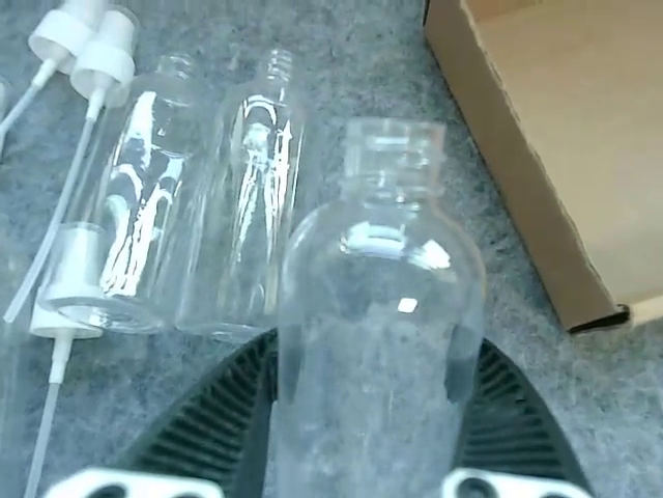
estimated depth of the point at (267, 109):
17 cm
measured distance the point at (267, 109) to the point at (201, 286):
7 cm
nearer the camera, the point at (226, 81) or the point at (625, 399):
the point at (625, 399)
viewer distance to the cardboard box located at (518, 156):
16 cm
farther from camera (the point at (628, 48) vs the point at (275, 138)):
the point at (628, 48)
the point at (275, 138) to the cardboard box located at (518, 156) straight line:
9 cm
